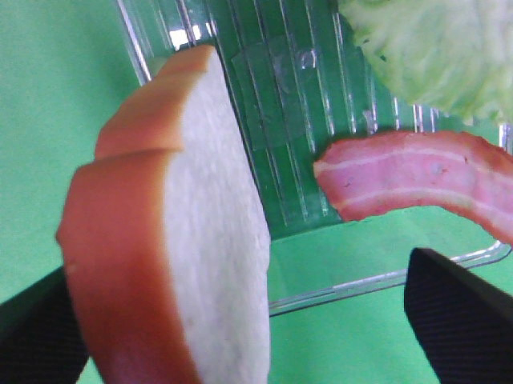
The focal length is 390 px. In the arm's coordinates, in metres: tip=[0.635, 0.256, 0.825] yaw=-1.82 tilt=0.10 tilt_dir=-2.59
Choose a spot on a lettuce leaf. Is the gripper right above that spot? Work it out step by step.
Lettuce leaf: pixel (441, 54)
Where the gripper would land: (240, 164)
Gap right in the picture ≈ 0.081 m
Gap up in the picture ≈ 0.058 m
Picture right, in the arm's axes = (cos(yaw), sin(yaw)) = (cos(-1.82), sin(-1.82)) = (-0.247, -0.969)
Picture up, in the arm's axes = (-sin(yaw), cos(yaw)) = (0.969, -0.247)
Move = gap right × picture right + gap up × picture up = 0.081 × (-0.247, -0.969) + 0.058 × (0.969, -0.247) = (0.036, -0.093) m
Goal = tip + move = (0.635, 0.256) + (0.036, -0.093) = (0.671, 0.163) m
Distance to move = √(0.036² + (-0.093)²) = 0.100 m
Lined up (within 0.02 m)? 0.100 ≥ 0.02, so no
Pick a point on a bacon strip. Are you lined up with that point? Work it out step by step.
Bacon strip: pixel (380, 174)
Where the gripper would land: (240, 164)
Gap right in the picture ≈ 0.074 m
Gap up in the picture ≈ -0.006 m
Picture right, in the arm's axes = (cos(yaw), sin(yaw)) = (cos(-1.82), sin(-1.82)) = (-0.247, -0.969)
Picture up, in the arm's axes = (-sin(yaw), cos(yaw)) = (0.969, -0.247)
Move = gap right × picture right + gap up × picture up = 0.074 × (-0.247, -0.969) + (-0.006) × (0.969, -0.247) = (-0.024, -0.070) m
Goal = tip + move = (0.635, 0.256) + (-0.024, -0.070) = (0.611, 0.186) m
Distance to move = √((-0.024)² + (-0.070)²) = 0.074 m
Lined up (within 0.02 m)? 0.074 ≥ 0.02, so no
